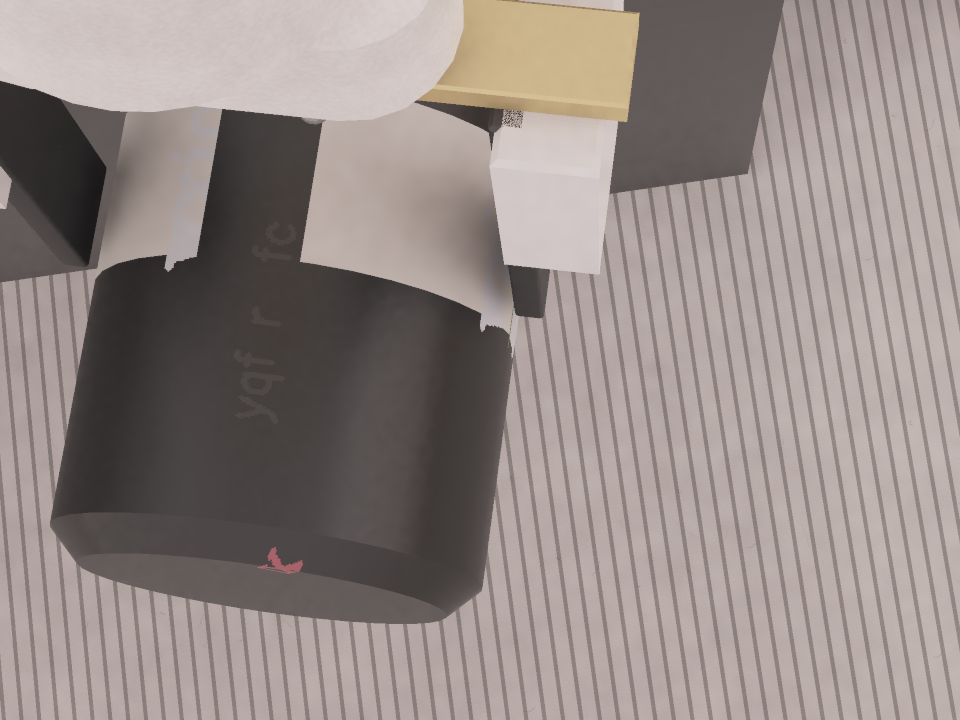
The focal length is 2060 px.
Please tell me the depth of the spot at pixel x=323, y=623 as seen from the camera. [centimetres] Digits only. 129.5
How far off is the spot at pixel x=735, y=353 from the spot at pixel x=373, y=67 (centimetres)? Digits only. 105.7
What distance is the spot at pixel x=421, y=150 from the camera at (centimetres)? Digits only. 36.9
I want to know how far the spot at pixel x=602, y=13 is from the camera. [centimetres] Digits only. 28.8
What is the distance between the spot at pixel x=716, y=538 and the spot at pixel x=323, y=623, measured point to point (centimetres)? Digits only. 25.3
Depth to the spot at pixel x=95, y=484, please. [centimetres] Digits only. 36.0
How far apart are the spot at pixel x=95, y=484 and the spot at pixel x=421, y=150 in real space, point to point (centimetres)? Digits only. 8.3
Tell me the distance between the camera and the spot at pixel x=716, y=538. [centimetres] Digits only. 128.7
